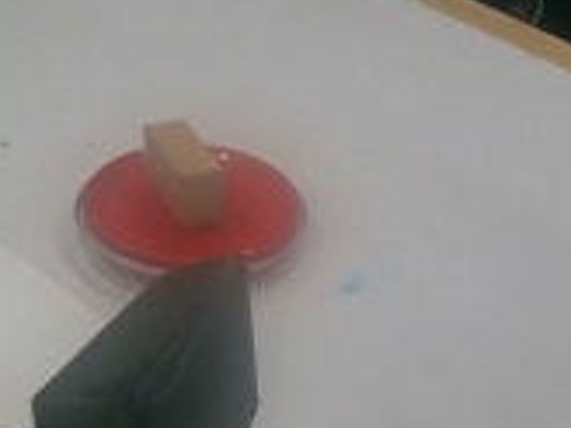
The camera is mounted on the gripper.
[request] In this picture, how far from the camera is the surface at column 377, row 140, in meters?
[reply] The depth is 0.369 meters.
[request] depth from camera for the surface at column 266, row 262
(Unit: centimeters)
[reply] That's 27.1 centimeters.
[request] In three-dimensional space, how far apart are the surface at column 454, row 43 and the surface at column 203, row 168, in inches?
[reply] roughly 10.7 inches
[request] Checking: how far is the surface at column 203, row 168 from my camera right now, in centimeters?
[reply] 26.6 centimeters from the camera.
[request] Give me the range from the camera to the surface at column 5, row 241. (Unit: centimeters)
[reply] Around 28.5 centimeters.
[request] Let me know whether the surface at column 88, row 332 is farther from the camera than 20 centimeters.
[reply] yes
